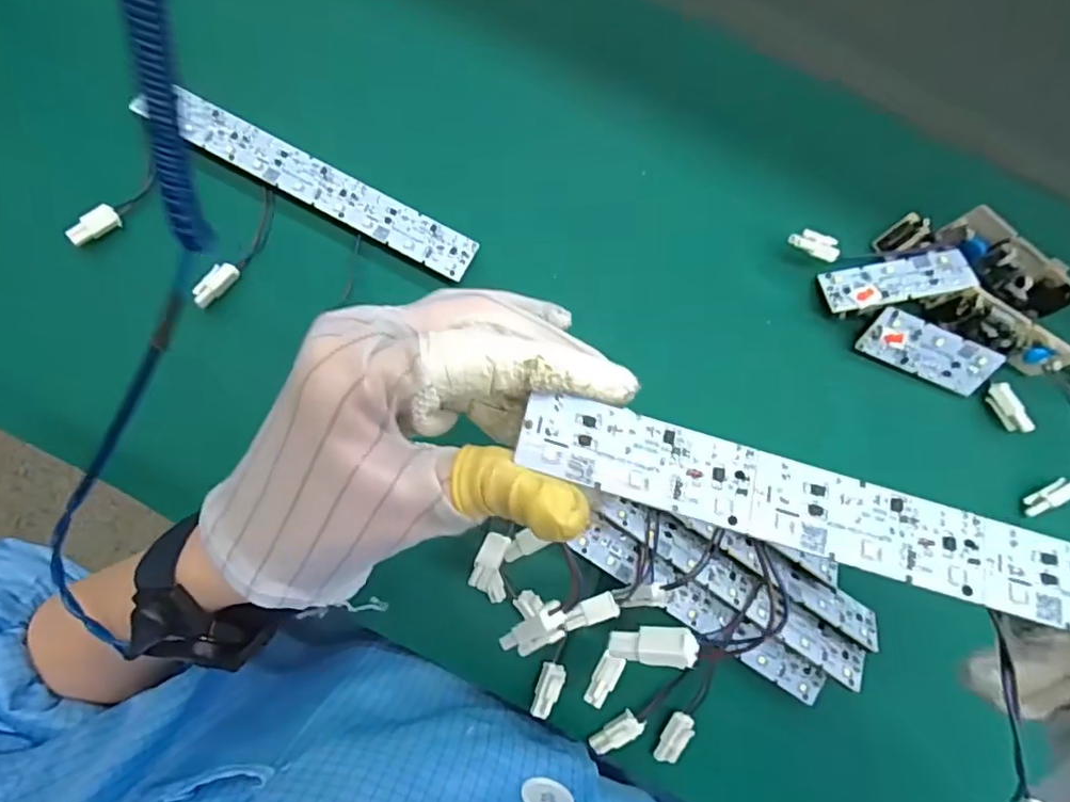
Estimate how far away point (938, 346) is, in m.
0.306
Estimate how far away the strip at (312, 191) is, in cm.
31.9
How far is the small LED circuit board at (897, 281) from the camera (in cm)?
30.8
